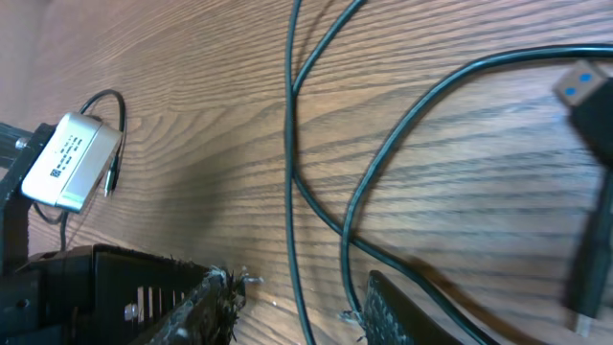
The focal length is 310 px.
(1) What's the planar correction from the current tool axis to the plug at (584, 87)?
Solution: 10.3 cm right / 5.2 cm up
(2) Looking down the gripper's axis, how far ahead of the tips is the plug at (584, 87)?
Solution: 4.4 cm
